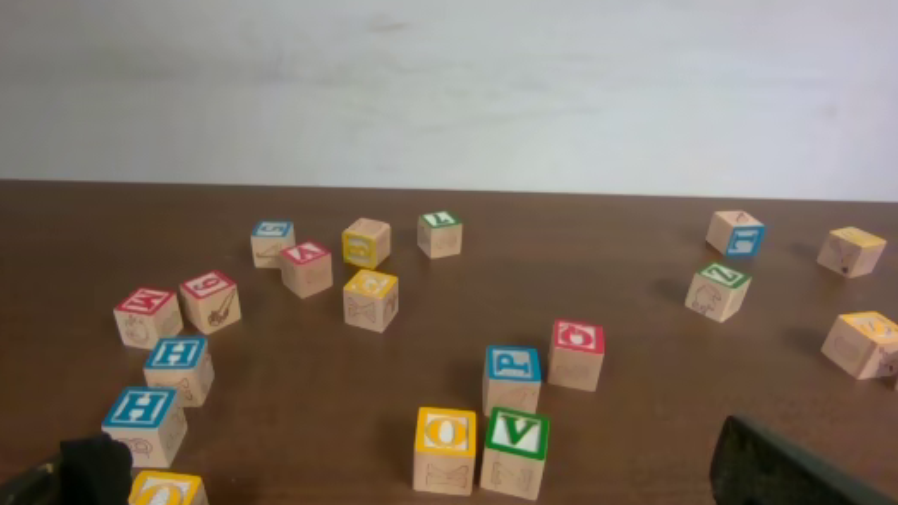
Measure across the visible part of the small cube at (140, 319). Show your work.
Real size ~ 3.8 cm
Edges: (119, 327), (176, 308)
Apparent size = sqrt((176 - 119)**2 + (327 - 308)**2) = 60 px
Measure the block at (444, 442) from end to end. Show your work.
Real size ~ 4.1 cm
Edges: (443, 493), (446, 409)
Apparent size = sqrt((446 - 443)**2 + (493 - 409)**2) = 84 px
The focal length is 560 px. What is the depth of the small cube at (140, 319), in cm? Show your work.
Distance from the camera = focal length * real size / apparent size = 560 * 3.8 / 60 = 35.5 cm
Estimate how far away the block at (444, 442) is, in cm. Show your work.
Distance from the camera = focal length * real size / apparent size = 560 * 4.1 / 84 = 27.3 cm
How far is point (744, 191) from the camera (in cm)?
60.8
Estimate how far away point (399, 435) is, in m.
0.317
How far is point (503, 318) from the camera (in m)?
0.416
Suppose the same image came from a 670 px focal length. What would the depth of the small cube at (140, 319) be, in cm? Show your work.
Distance from the camera = focal length * real size / apparent size = 670 * 3.8 / 60 = 42.4 cm
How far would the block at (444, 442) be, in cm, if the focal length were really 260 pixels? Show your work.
Distance from the camera = focal length * real size / apparent size = 260 * 4.1 / 84 = 12.7 cm
